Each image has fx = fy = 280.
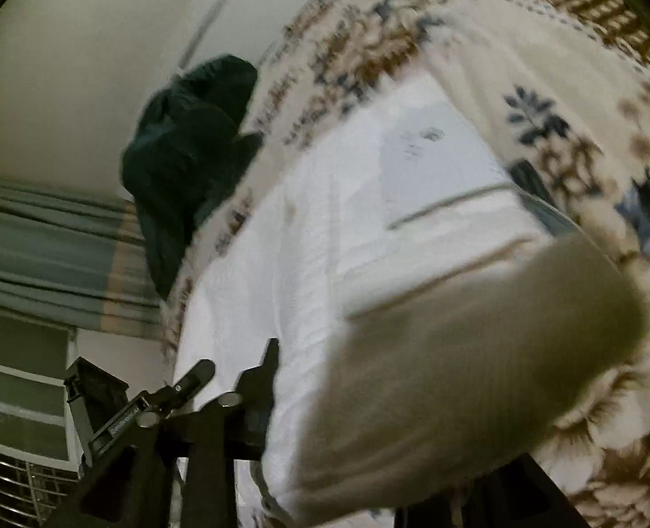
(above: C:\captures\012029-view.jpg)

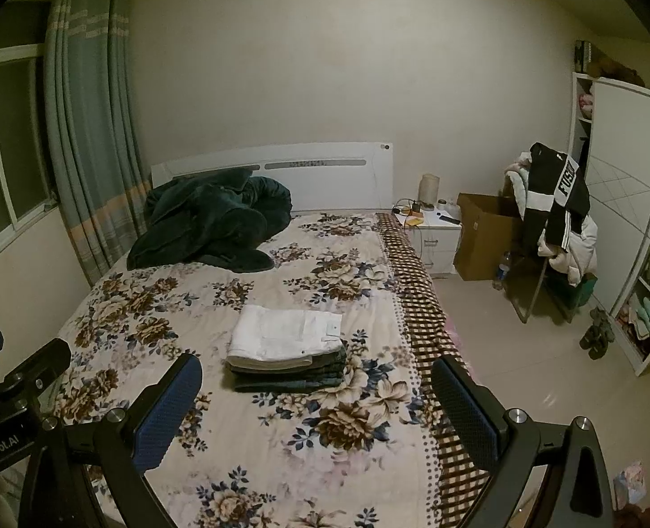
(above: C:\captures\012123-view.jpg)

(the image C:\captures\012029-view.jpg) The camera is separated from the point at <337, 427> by 67 mm.
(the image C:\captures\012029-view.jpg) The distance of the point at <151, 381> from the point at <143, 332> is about 349 mm.
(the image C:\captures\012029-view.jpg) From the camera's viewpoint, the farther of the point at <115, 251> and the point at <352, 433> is the point at <115, 251>.
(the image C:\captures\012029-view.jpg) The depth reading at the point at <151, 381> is 1306 mm.
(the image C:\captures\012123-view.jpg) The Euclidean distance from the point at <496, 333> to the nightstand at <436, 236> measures 771 mm.
